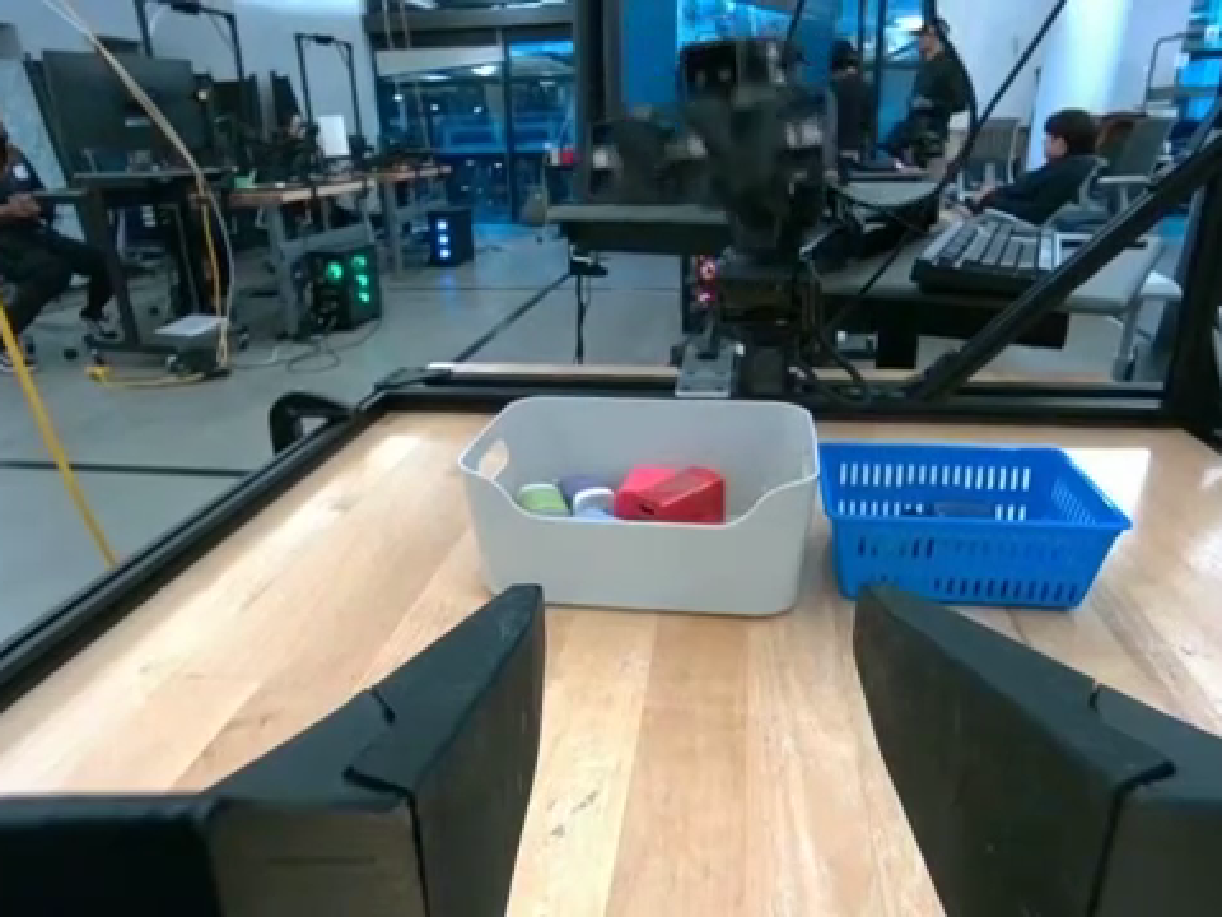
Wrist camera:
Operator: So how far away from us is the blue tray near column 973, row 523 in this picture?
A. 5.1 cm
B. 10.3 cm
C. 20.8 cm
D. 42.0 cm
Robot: D.
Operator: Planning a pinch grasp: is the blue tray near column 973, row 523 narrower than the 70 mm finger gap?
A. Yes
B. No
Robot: B.
